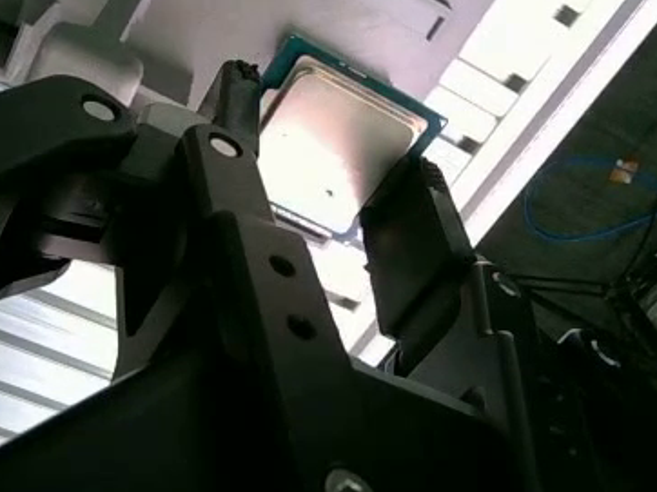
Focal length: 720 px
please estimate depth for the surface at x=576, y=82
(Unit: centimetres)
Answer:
~37.2 centimetres.
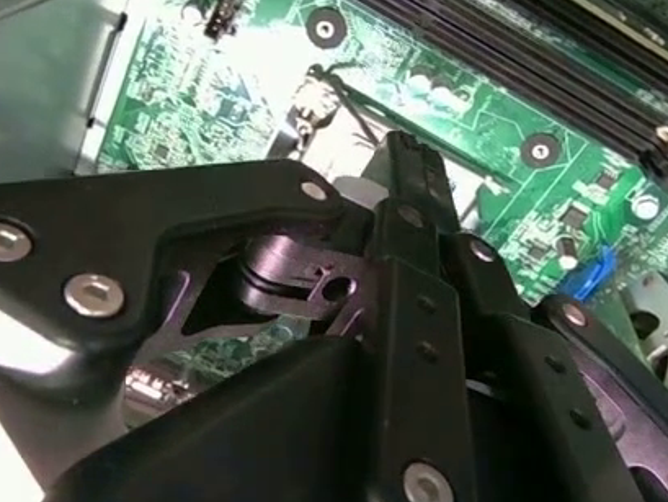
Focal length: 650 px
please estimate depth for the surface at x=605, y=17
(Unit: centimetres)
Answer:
~14.4 centimetres.
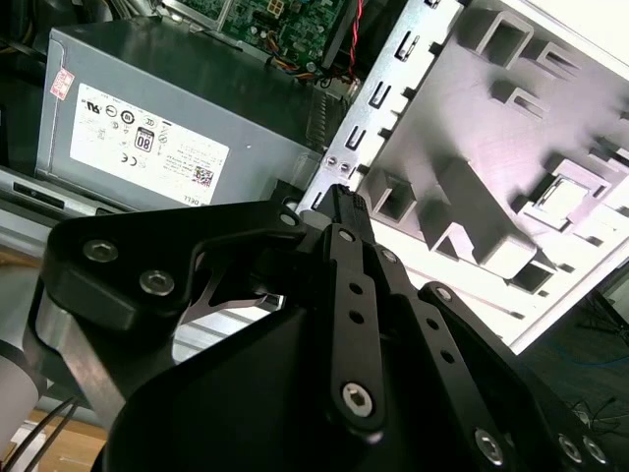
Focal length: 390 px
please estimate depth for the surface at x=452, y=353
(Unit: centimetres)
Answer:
~8.6 centimetres.
